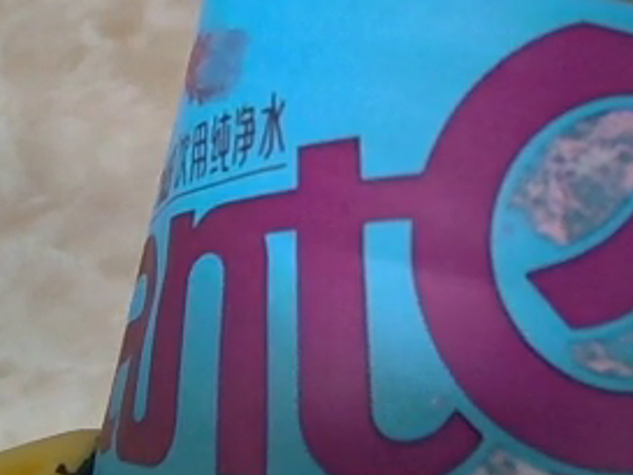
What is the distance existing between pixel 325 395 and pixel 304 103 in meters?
0.020

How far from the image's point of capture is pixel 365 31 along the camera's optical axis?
6.1 cm

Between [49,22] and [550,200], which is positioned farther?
[49,22]

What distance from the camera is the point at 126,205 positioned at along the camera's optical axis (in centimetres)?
57.9

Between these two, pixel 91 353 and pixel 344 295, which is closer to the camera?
pixel 344 295

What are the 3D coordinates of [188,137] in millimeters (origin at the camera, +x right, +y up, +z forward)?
(-10, 8, 74)

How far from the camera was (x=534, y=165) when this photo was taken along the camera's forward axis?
57 mm

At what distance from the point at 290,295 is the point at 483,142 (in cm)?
1.6

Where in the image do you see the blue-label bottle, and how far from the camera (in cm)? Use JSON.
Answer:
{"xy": [515, 258], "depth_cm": 5.7}

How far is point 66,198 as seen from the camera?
0.593 m

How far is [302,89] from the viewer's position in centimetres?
6.4

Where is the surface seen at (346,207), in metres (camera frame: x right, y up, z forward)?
(0.002, 0.002, 0.061)

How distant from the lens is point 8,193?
60.7 centimetres

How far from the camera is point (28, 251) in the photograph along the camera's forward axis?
0.587 metres

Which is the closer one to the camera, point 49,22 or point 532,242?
point 532,242

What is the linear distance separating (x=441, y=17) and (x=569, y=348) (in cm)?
2.3

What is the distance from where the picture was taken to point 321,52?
0.208ft
